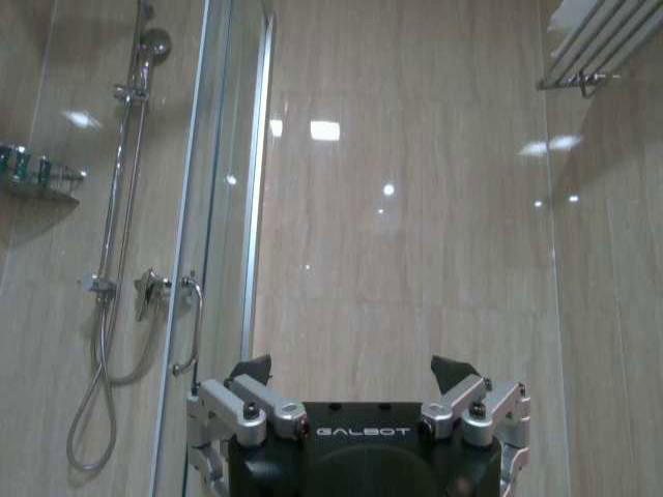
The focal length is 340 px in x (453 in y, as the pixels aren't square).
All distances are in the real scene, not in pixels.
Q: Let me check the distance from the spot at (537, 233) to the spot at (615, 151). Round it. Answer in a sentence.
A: The Euclidean distance from the spot at (537, 233) to the spot at (615, 151) measures 0.3 m.
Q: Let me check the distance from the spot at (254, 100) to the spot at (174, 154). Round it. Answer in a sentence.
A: The Euclidean distance from the spot at (254, 100) to the spot at (174, 154) measures 0.3 m.
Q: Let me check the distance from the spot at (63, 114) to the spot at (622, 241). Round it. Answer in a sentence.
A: The Euclidean distance from the spot at (63, 114) to the spot at (622, 241) measures 1.9 m.
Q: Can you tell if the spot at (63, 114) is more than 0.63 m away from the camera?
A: yes
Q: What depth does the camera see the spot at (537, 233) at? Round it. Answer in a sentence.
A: Looking through the camera, the spot at (537, 233) is about 1.2 m away.
